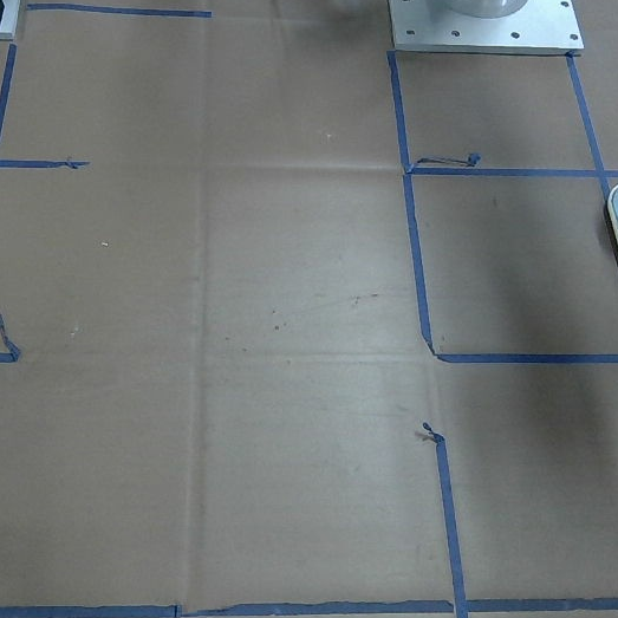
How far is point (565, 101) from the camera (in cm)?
104.8
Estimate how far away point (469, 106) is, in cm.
103.5
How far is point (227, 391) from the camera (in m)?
0.837
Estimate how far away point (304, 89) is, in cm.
104.0
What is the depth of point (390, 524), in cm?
77.8
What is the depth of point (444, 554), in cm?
76.9
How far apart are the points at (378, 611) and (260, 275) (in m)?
0.354
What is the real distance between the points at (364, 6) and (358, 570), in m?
0.712
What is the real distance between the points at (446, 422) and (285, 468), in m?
0.170
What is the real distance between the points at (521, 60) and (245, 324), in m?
0.527
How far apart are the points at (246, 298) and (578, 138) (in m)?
0.472
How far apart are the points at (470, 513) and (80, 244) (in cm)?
49.2
